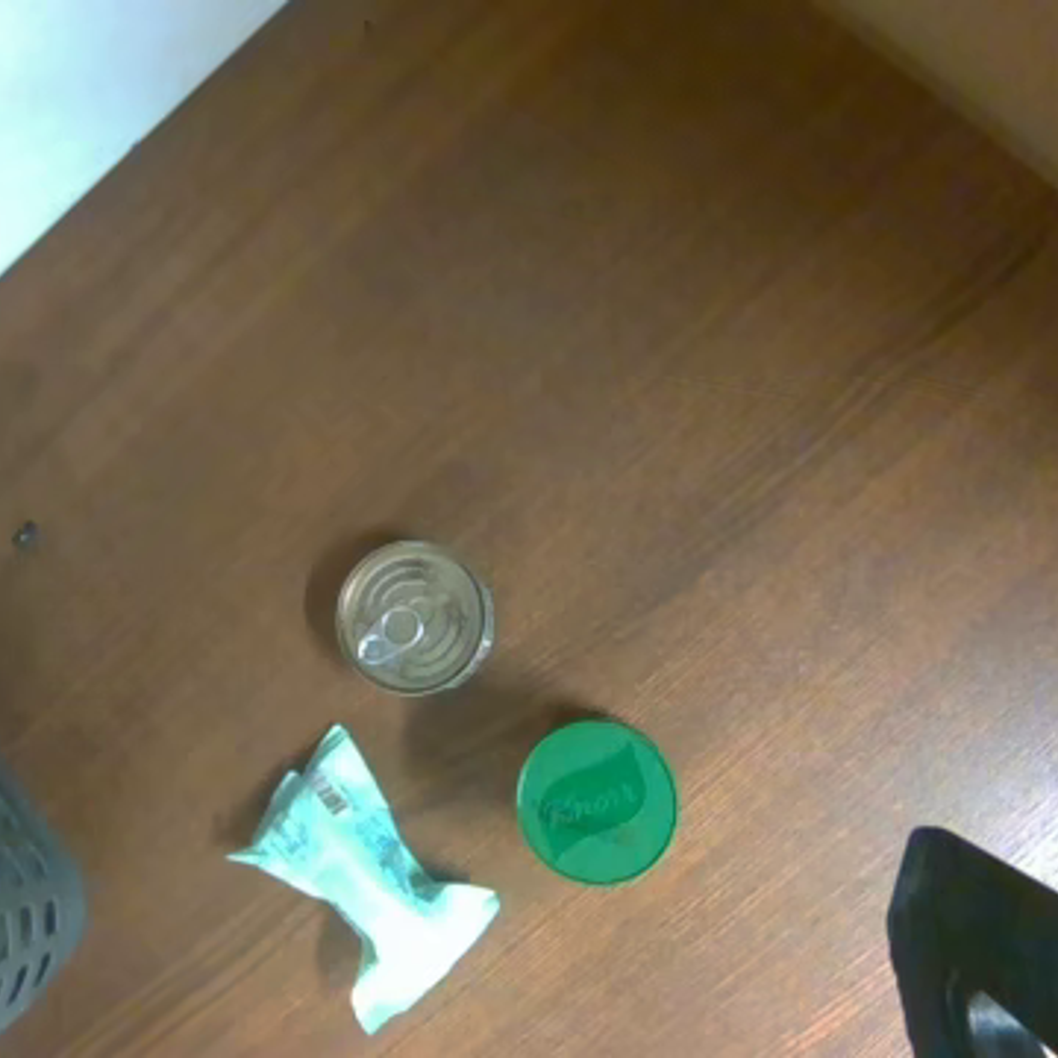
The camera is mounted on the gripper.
How far should the jaws open to grab the green-lidded jar at 595,794, in centimetres? A rough figure will do. Leave out the unit. 6
how wide would u say the metal can at 412,598 is
Give it in centimetres. A rough figure will do. Leave out the unit. 8
Could you estimate how far the green-lidded jar at 595,794 is from the camera, in centimetres? A rough figure will do. Leave out the unit. 39
how far apart the green-lidded jar at 595,794 and the metal can at 412,598
Give it in centimetres. A rough figure will do. Leave out the unit. 13
